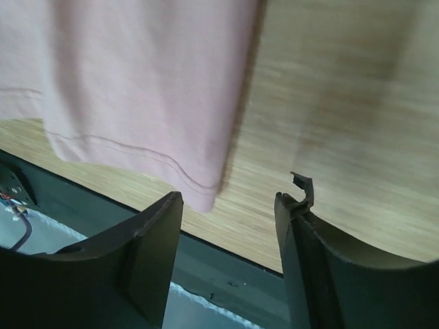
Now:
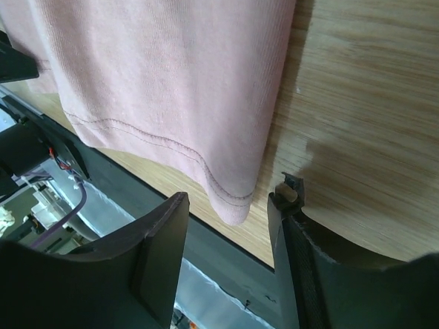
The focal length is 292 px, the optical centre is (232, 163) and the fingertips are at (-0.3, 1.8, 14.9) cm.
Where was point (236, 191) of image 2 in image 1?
[208, 182]
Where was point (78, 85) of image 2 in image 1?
[67, 107]
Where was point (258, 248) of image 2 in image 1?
[219, 237]
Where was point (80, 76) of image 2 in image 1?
[69, 100]
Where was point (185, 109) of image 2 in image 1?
[162, 122]
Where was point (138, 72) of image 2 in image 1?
[124, 95]
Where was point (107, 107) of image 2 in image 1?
[89, 125]
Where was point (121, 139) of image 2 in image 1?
[98, 153]
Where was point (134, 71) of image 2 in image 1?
[121, 94]
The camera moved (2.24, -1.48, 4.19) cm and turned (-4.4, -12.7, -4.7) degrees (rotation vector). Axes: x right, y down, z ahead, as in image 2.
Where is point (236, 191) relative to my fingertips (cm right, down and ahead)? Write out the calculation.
Same point in image 1: (208, 182)
Lens distortion: small
Corrected for the turn = (208, 182) rotated by (4.4, 12.7, 4.7) degrees = (272, 160)
Shift in x = 272 − 236 = 36 px
Pixels from centre = 272 − 232 = 40 px
Depth = (focal length × move right − pixels from centre × move ahead) ÷ shift = (292 × 2.24 − 40 × 4.19) ÷ 36 = (654.08 − 167.6) ÷ 36 = 486.48 ÷ 36 = 13.5 cm
Right of the camera = (x − centre x) × depth ÷ focal length = (236 − 232) × 13.5 ÷ 292 = 0.2 cm
Down from the camera = (y − centre y) × depth ÷ focal length = (191 − 163) × 13.5 ÷ 292 = 1.3 cm
From the fingertips = (right, down, depth) − fingertips = (0.2, 1.3, 13.5) − (-0.3, 1.8, 14.9) = (0.5, -0.5, -1.4) cm
Between the fingers? maybe
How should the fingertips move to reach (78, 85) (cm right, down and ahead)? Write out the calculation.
Same point in image 1: (67, 107)
Lens distortion: small
Corrected for the turn = (67, 107) rotated by (4.4, 12.7, 4.7) degrees = (147, 80)
Shift in x = 147 − 78 = 69 px
Pixels from centre = 147 − 232 = -85 px
Depth = (focal length × move right − pixels from centre × move ahead) ÷ shift = (292 × 2.24 − (-85) × 4.19) ÷ 69 = (654.08 − (-356.15)) ÷ 69 = 1010.23 ÷ 69 = 14.6 cm
Right of the camera = (x − centre x) × depth ÷ focal length = (78 − 232) × 14.6 ÷ 292 = -7.7 cm
Down from the camera = (y − centre y) × depth ÷ focal length = (85 − 163) × 14.6 ÷ 292 = -3.9 cm
From the fingertips = (right, down, depth) − fingertips = (-7.7, -3.9, 14.6) − (-0.3, 1.8, 14.9) = (-7.4, -5.7, -0.3) cm
Between the fingers? no
